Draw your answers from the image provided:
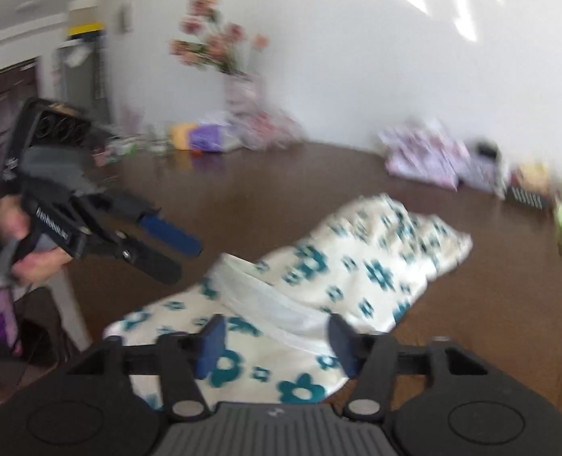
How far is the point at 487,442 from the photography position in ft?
0.112

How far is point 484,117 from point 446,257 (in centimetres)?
51.4

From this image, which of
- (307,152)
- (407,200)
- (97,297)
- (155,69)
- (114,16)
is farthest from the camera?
(114,16)

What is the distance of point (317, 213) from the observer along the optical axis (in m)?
0.445

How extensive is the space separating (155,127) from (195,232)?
26.37 inches

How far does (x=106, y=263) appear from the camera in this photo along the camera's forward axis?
0.338m

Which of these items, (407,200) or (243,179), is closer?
(407,200)

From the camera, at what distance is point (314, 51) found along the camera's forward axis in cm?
85.2

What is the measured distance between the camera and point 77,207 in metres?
0.181

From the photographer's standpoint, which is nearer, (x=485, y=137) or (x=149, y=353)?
(x=149, y=353)

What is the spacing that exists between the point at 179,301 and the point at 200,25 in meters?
1.048

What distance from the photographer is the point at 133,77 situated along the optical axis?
205.1 centimetres

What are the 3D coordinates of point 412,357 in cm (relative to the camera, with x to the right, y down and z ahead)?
(4.0, 3.9, 8.0)

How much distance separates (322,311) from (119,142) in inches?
93.92

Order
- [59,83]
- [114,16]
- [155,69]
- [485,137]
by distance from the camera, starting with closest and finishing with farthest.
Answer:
[485,137] < [155,69] < [114,16] < [59,83]

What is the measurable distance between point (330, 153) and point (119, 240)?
0.691 m

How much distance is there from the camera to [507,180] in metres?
0.512

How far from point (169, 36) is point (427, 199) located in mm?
1765

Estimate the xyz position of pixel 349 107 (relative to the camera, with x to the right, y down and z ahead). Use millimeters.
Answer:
(208, -368, 852)

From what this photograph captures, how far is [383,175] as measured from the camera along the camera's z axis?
2.019ft

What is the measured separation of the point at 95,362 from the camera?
73mm

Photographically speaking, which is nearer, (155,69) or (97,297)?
(97,297)

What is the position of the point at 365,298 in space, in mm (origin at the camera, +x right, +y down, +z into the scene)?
(70, 58, 239)
